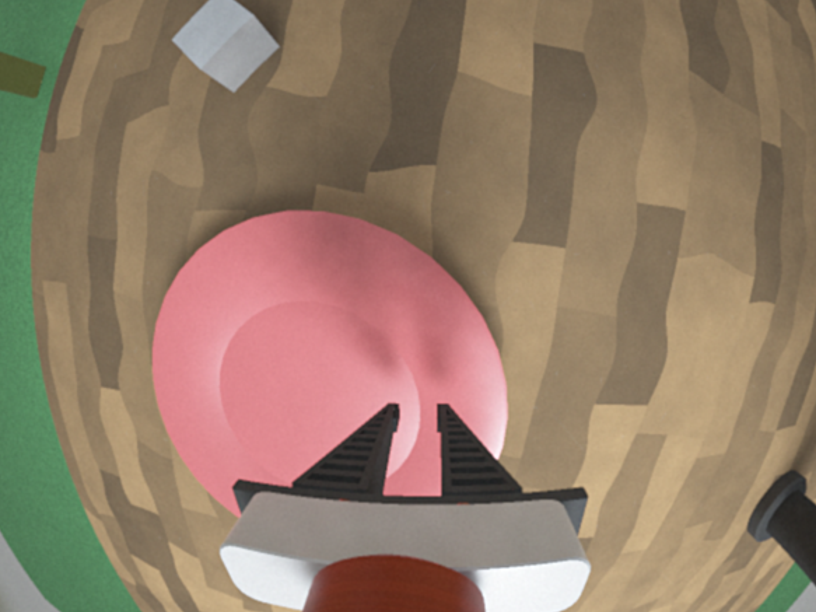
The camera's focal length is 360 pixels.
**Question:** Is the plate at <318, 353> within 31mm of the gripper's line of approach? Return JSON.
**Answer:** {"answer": false}

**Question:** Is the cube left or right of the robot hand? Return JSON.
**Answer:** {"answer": "left"}

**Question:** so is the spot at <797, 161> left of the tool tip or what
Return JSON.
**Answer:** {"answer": false}

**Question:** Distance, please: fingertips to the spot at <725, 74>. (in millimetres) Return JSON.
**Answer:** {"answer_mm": 312}

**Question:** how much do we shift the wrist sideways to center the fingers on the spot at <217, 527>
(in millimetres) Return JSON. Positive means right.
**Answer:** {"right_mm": -172}

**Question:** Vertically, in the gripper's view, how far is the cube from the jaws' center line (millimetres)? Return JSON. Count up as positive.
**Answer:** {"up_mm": 193}

